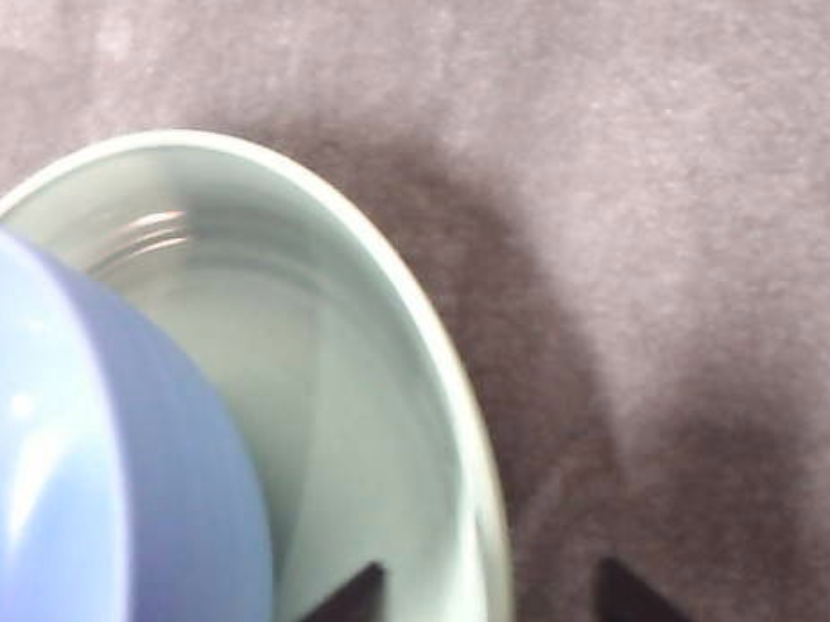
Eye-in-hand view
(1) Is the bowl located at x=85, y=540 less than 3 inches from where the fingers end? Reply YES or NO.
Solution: NO
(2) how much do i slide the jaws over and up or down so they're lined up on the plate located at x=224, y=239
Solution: 2.4 inches left, then 1.5 inches up
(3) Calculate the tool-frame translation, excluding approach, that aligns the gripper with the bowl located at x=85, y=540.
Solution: 3.5 inches left, then 0.8 inches down
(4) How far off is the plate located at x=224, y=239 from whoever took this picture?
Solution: 7.3 inches
